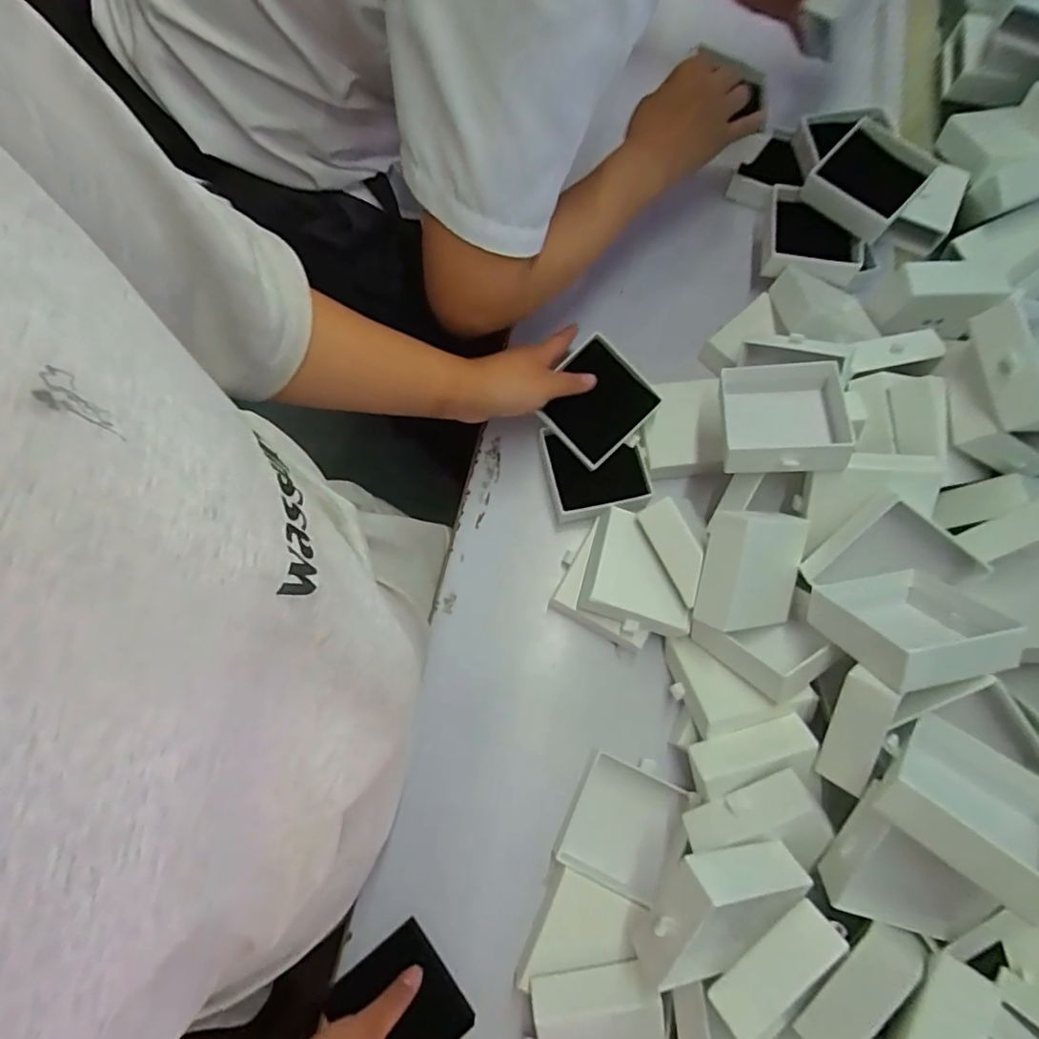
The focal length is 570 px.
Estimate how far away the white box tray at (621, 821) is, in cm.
45.9
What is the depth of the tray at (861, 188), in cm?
57.7
